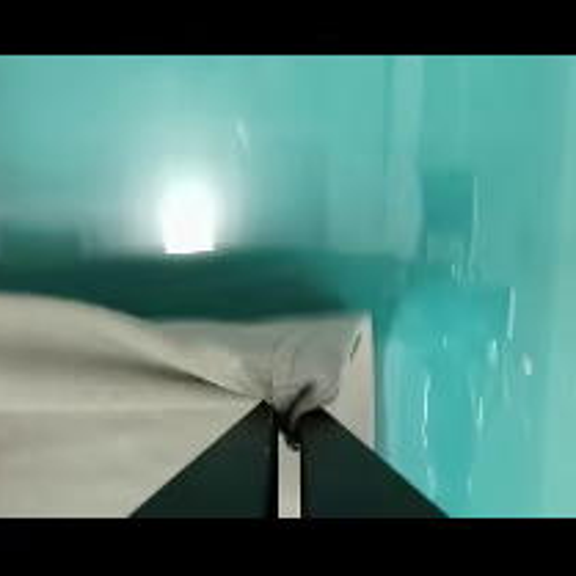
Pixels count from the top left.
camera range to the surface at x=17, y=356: 256 mm.
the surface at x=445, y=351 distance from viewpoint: 272 mm.
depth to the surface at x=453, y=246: 262 mm.
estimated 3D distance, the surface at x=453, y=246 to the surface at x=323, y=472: 162 mm.
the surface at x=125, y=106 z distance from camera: 259 mm.
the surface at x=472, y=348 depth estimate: 271 mm.
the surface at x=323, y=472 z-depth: 122 mm.
